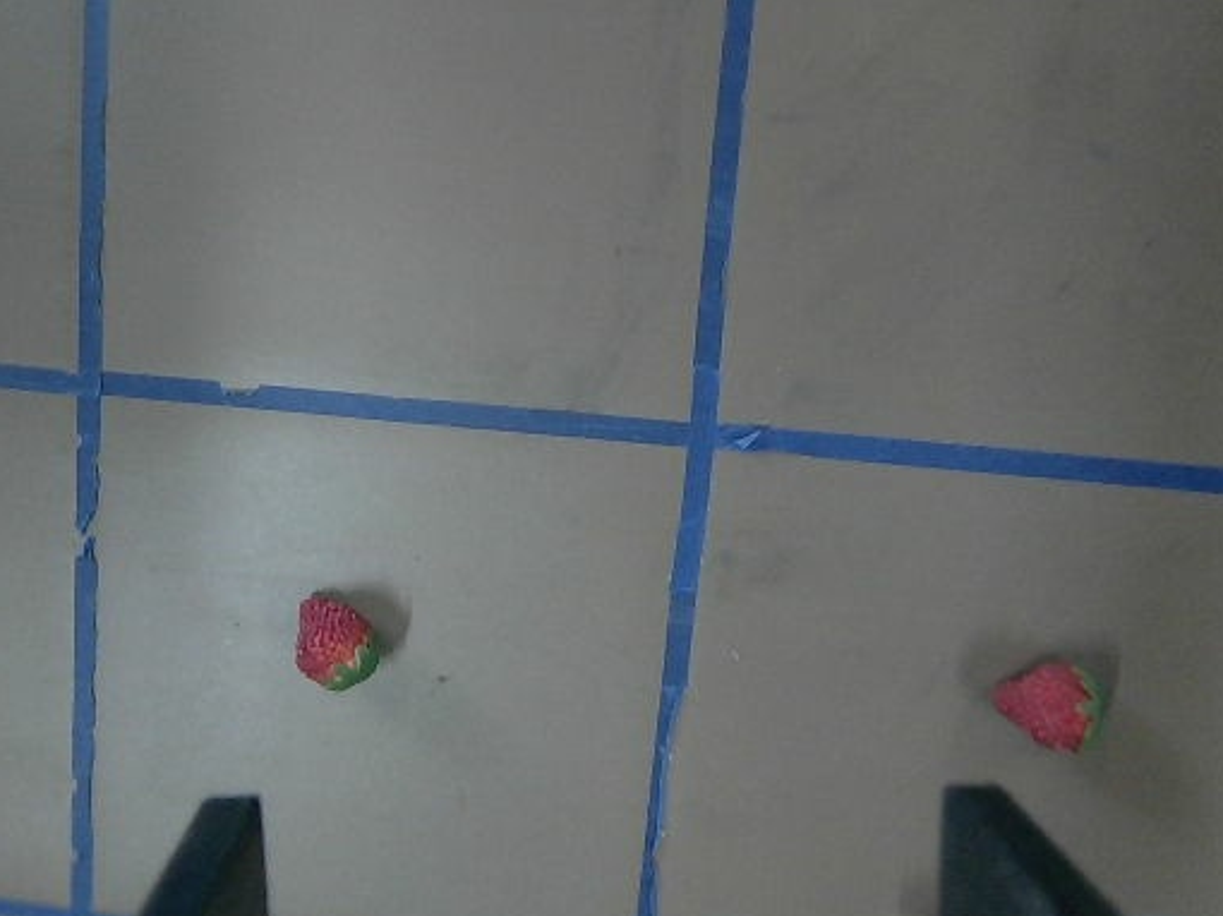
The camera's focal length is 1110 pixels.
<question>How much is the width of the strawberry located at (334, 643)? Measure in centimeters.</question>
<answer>3.0 cm.</answer>
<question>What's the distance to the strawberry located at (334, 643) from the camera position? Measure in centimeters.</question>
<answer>42.5 cm.</answer>
